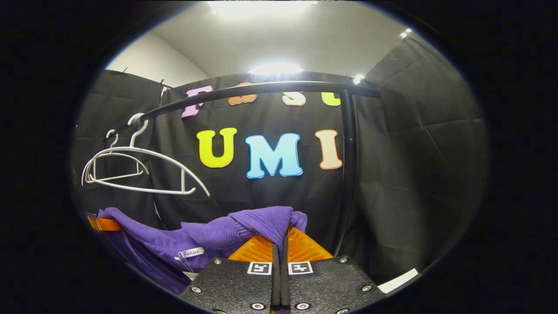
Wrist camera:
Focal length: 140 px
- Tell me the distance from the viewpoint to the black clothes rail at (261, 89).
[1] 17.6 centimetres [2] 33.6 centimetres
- [1]
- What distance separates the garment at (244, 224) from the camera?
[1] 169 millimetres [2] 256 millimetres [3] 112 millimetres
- [3]
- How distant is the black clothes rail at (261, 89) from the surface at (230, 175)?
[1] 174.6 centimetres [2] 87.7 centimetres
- [2]
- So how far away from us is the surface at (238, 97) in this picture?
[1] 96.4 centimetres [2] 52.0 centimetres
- [1]
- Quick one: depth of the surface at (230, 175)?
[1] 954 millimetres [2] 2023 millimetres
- [1]
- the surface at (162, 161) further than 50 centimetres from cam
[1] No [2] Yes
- [2]
